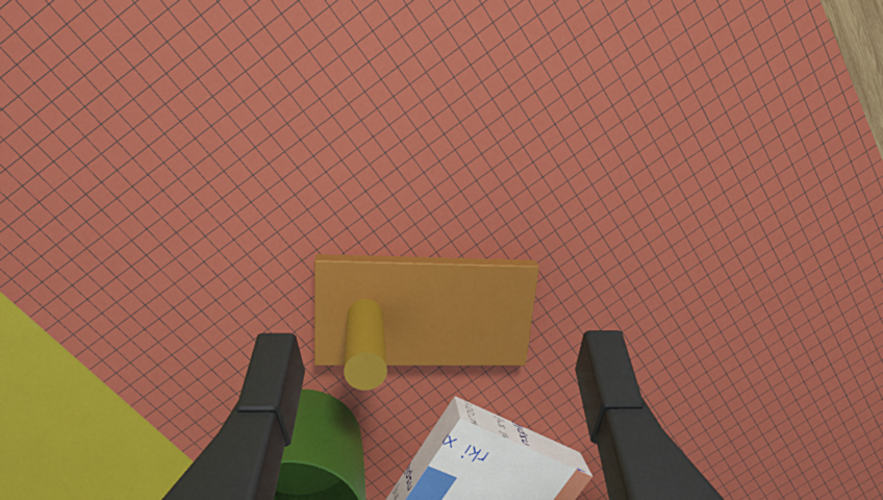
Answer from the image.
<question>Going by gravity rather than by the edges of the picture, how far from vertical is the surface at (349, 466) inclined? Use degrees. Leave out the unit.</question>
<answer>1</answer>
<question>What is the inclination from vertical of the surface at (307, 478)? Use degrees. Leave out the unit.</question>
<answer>90</answer>
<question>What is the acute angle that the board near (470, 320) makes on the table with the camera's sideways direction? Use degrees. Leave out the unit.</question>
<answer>4</answer>
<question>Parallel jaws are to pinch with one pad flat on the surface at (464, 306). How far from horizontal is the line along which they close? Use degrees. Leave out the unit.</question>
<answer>90</answer>
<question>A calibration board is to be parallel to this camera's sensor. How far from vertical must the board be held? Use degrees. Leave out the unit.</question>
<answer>69</answer>
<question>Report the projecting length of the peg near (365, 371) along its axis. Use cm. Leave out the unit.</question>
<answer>5</answer>
